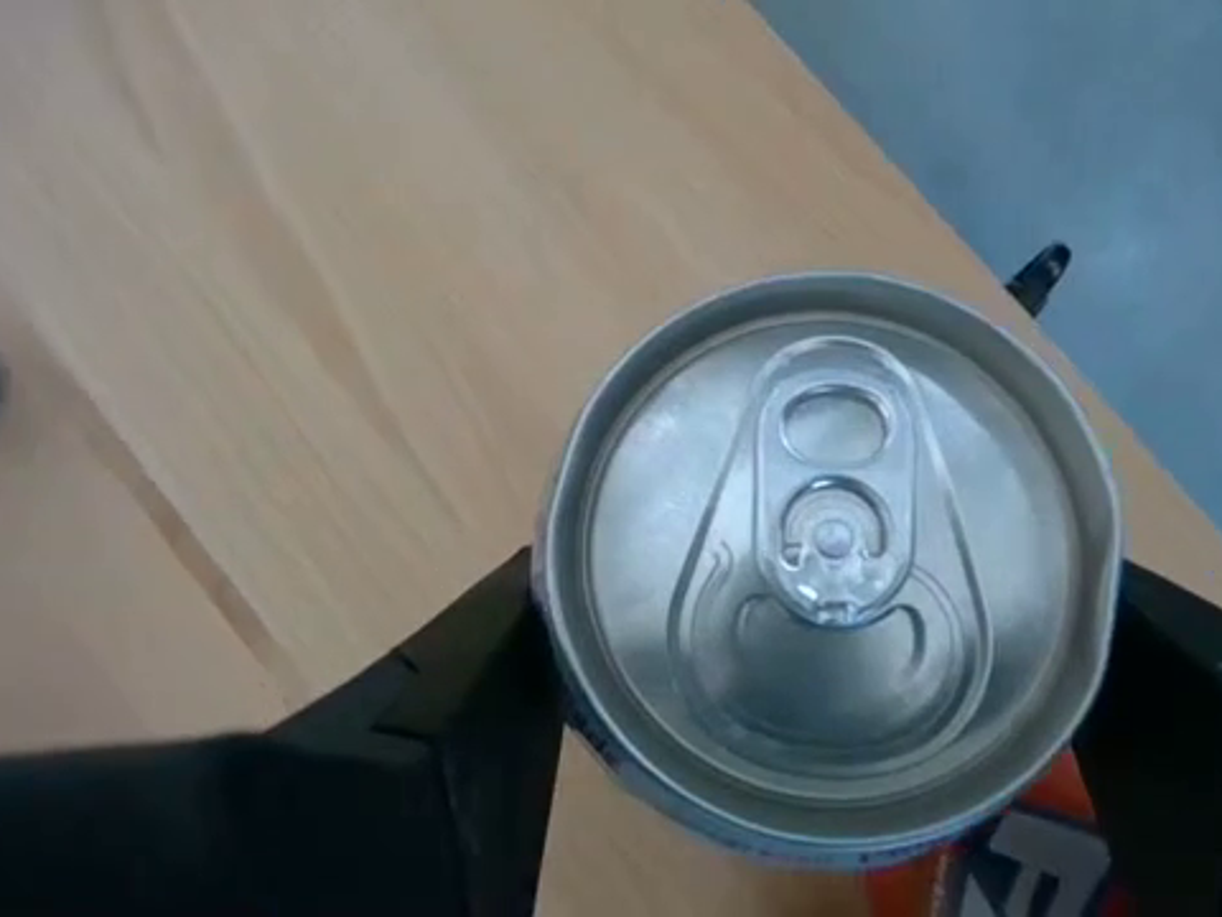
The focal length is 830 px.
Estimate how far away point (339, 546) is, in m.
0.194
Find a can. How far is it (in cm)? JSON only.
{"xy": [831, 543], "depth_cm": 8.1}
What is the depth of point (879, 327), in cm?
8.9
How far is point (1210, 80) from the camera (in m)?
1.370
